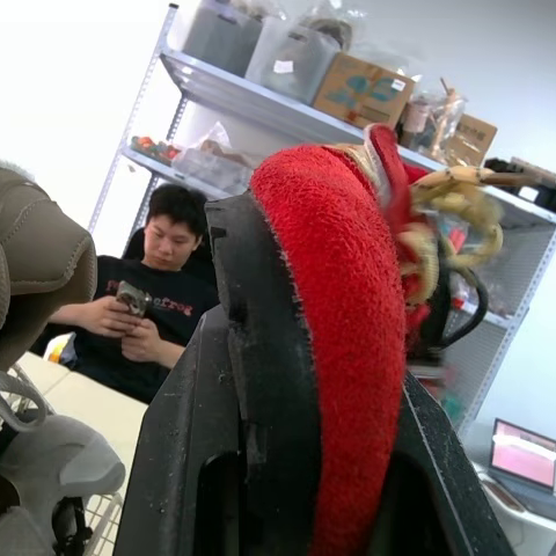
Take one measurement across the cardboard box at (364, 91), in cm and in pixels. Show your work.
True span ≈ 19.1 cm
Endpoints: (351, 122), (376, 66)
Span in the image = √((376 − 351)² + (122 − 66)²) = 61 px
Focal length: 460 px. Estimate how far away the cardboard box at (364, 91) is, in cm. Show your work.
Depth = focal length × true span / span in the image = 460 × 19.1 / 61 = 144.0 cm
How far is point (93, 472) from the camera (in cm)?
22.4
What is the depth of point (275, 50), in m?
1.50
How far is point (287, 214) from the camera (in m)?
0.06
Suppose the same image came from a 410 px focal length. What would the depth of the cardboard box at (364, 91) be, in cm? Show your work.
Depth = focal length × true span / span in the image = 410 × 19.1 / 61 = 128.4 cm
